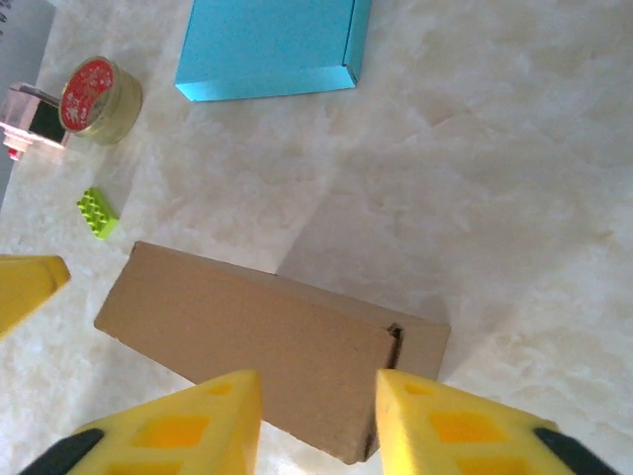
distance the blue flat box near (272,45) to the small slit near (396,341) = 12.5 inches
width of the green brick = 1.3 inches
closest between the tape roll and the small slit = The small slit
